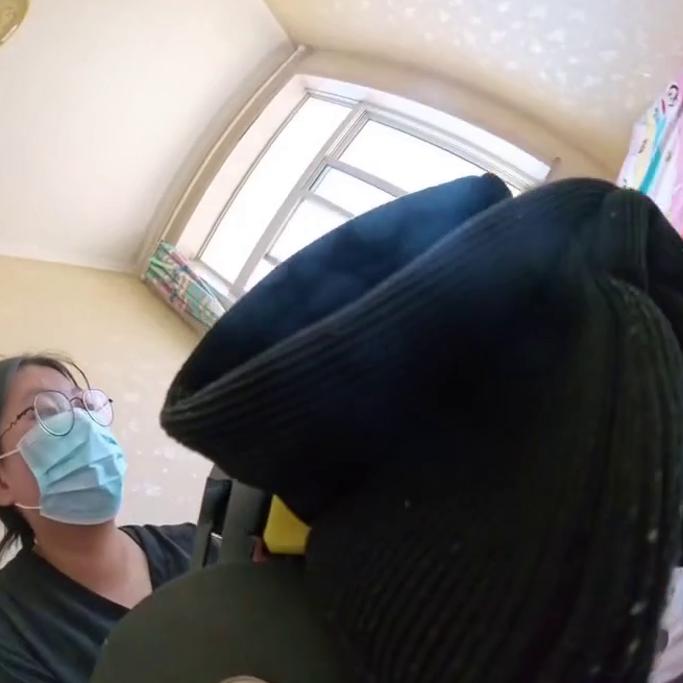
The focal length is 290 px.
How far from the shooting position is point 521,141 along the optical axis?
1.461 meters

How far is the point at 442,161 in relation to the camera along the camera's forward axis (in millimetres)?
1894

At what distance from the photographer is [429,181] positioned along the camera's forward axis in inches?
76.04

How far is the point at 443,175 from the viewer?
189.4cm
